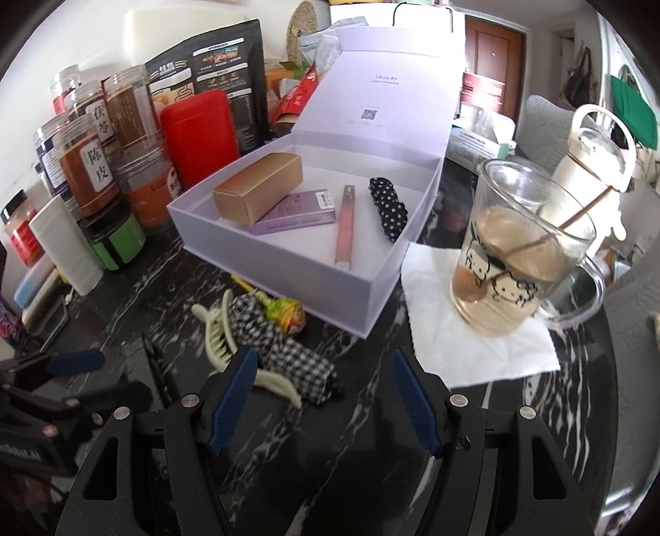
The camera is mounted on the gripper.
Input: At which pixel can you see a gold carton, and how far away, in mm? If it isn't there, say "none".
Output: (258,188), 226 mm
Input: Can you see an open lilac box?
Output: yes
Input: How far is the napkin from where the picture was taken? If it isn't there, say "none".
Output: around 156 mm
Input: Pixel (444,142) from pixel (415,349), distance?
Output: around 245 mm
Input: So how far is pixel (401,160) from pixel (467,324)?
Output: around 215 mm
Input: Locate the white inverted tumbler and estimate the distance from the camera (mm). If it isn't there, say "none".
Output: none
